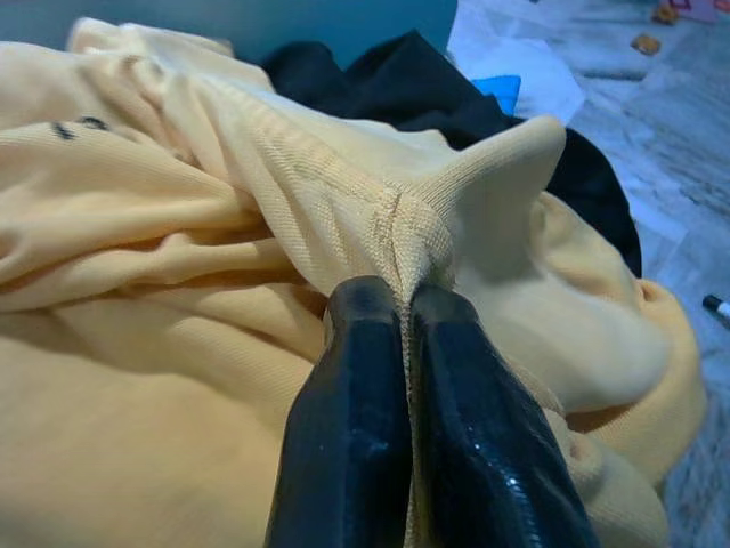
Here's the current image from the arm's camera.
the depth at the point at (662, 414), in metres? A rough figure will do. About 0.15 meters.
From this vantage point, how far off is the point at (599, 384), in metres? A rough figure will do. Looks like 0.14 meters.
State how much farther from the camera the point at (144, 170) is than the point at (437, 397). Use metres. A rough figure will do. I'd say 0.09 meters.
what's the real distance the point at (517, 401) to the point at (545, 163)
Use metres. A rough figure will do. Roughly 0.10 meters in a straight line.
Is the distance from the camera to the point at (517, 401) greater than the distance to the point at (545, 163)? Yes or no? no
